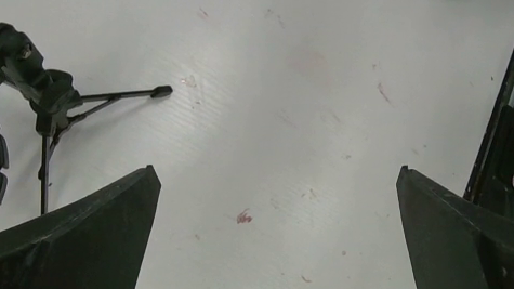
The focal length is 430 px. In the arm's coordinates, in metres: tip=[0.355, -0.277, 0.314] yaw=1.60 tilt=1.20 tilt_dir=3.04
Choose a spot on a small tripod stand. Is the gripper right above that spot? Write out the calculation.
Small tripod stand: at (9, 55)
Where the gripper would land: (190, 231)
Gap right in the image ≈ -0.119 m
Gap up in the image ≈ 0.075 m
Image right, in the arm's axes = (cos(yaw), sin(yaw)) = (cos(1.60), sin(1.60)) = (-0.029, 1.000)
Image up, in the arm's axes = (-sin(yaw), cos(yaw)) = (-1.000, -0.029)
Move = gap right × image right + gap up × image up = -0.119 × (-0.029, 1.000) + 0.075 × (-1.000, -0.029) = (-0.072, -0.121) m
Goal = tip + move = (0.355, -0.277) + (-0.072, -0.121) = (0.283, -0.398) m
Distance to move = √((-0.072)² + (-0.121)²) = 0.141 m
Lined up (within 0.02 m)? 0.141 ≥ 0.02, so no
